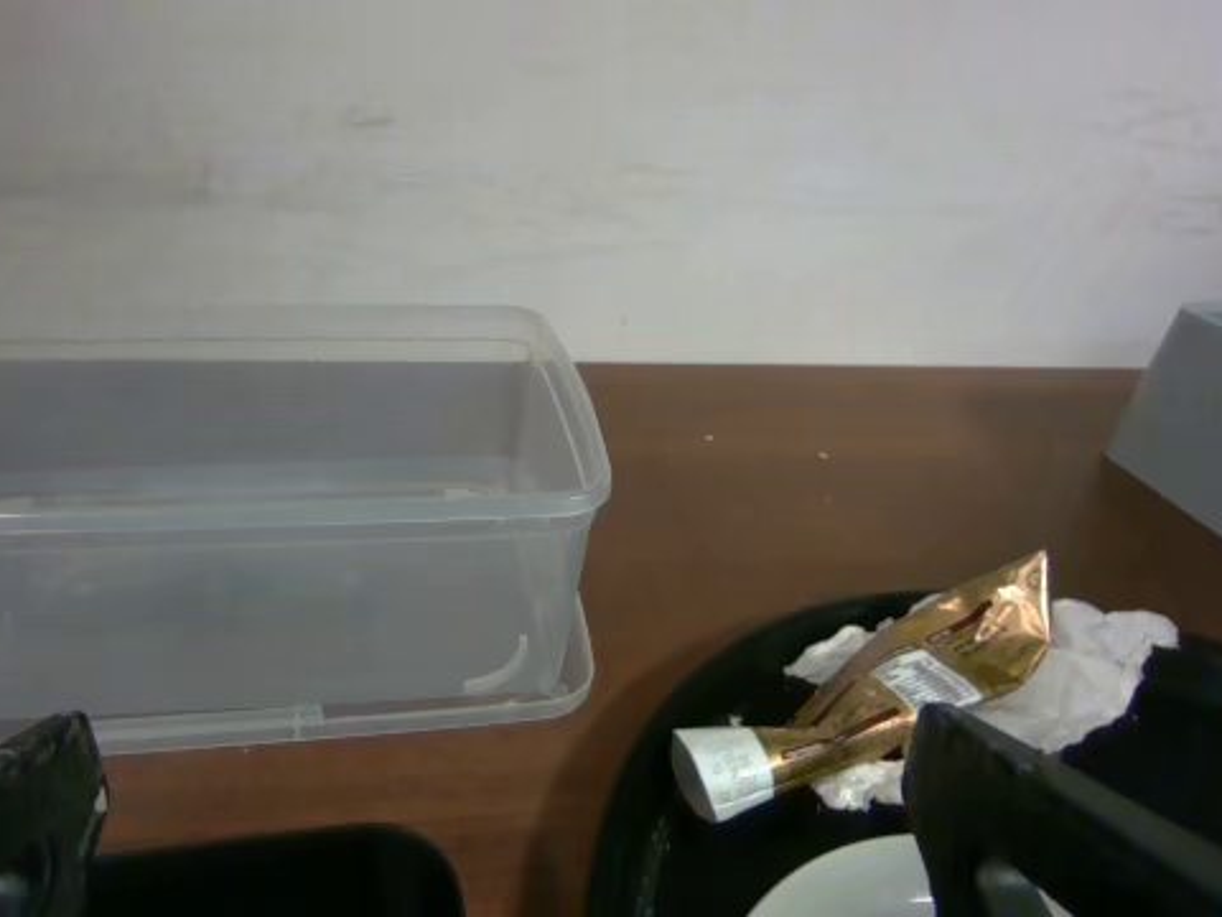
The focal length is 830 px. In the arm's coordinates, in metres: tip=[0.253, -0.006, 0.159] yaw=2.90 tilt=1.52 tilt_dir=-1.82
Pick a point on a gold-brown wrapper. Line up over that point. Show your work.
Gold-brown wrapper: at (958, 650)
Where the gripper would land: below the picture
Offset right in the picture ≈ 0.171 m
Offset up in the picture ≈ 0.163 m
Picture right, in the arm's axes = (cos(yaw), sin(yaw)) = (cos(2.90), sin(2.90)) = (-0.971, 0.239)
Picture up, in the arm's axes = (-sin(yaw), cos(yaw)) = (-0.239, -0.971)
Move = offset right × picture right + offset up × picture up = 0.171 × (-0.971, 0.239) + 0.163 × (-0.239, -0.971) = (-0.205, -0.117) m
Target = tip + move = (0.253, -0.006) + (-0.205, -0.117) = (0.048, -0.123) m
Length of the move = √((-0.205)² + (-0.117)²) = 0.236 m
Lined up before the move (within 0.02 m)? 0.236 ≥ 0.02, so no
